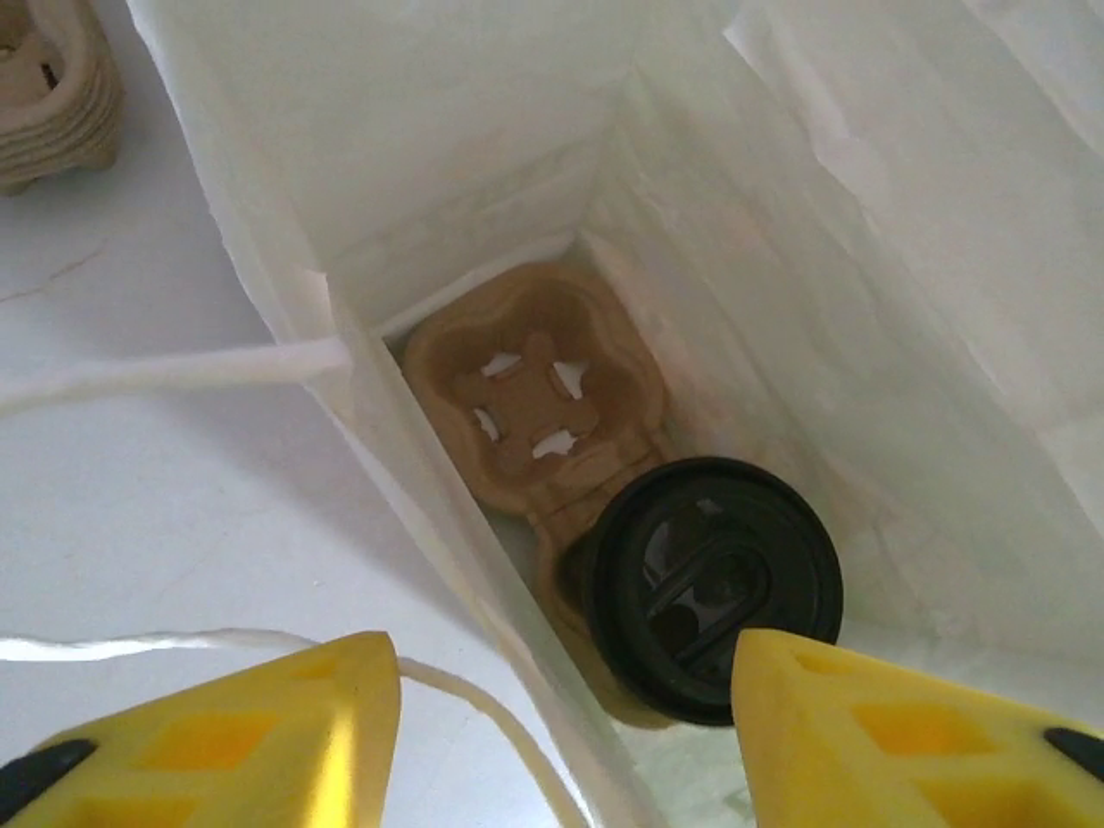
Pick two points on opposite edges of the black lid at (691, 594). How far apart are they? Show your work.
True size ≈ 8.5 cm
Opposite edges: (607, 662), (805, 503)
Size in pixels = sqrt((805 - 607)^2 + (662 - 503)^2) = 254 px
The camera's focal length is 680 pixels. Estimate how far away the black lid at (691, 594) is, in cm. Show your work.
Distance from the camera = focal length * true size / size in pixels = 680 * 8.5 / 254 = 22.8 cm
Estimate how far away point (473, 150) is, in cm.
20.8
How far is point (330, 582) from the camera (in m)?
0.322
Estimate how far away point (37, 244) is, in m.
0.333
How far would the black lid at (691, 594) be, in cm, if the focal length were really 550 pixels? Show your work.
Distance from the camera = focal length * true size / size in pixels = 550 * 8.5 / 254 = 18.4 cm
